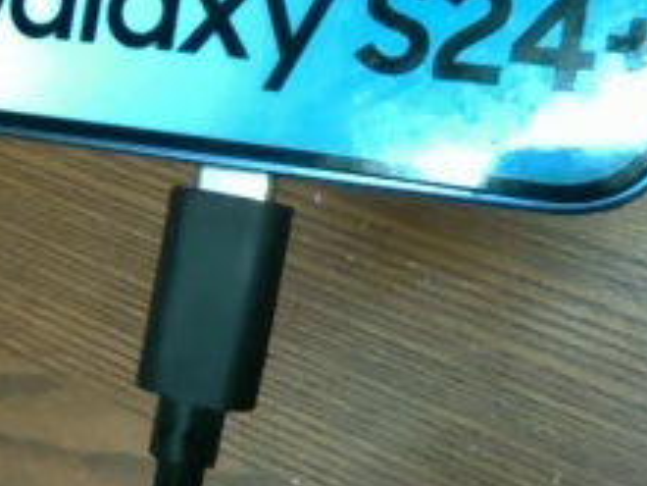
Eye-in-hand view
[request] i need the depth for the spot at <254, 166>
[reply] Roughly 9.1 centimetres.
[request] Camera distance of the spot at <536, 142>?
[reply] 8.8 centimetres from the camera.
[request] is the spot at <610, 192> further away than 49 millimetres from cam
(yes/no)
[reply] yes
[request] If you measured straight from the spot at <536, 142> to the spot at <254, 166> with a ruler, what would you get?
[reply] I get 2.6 centimetres.
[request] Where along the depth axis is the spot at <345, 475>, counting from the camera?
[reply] Estimated at 26.6 centimetres.
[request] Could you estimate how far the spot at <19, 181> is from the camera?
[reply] That's 30.2 centimetres.
